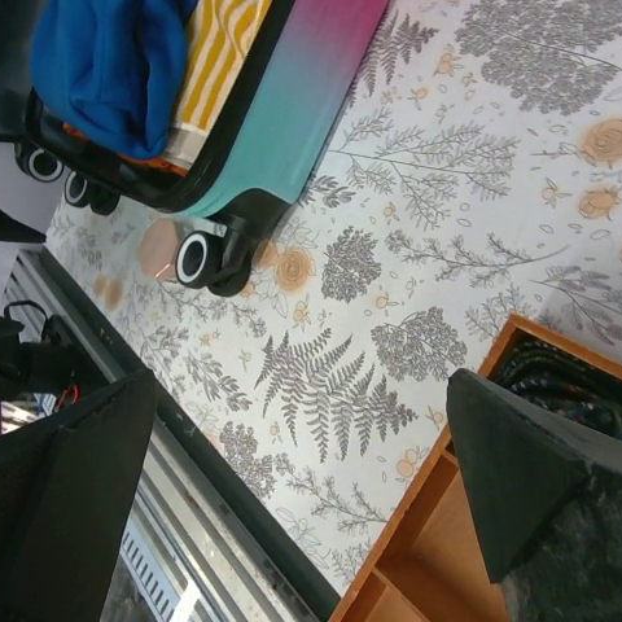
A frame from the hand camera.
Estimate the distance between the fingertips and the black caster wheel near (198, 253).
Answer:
approximately 13.2 in
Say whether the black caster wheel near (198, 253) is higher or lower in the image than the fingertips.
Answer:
higher
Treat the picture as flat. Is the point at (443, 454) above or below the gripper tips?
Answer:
below
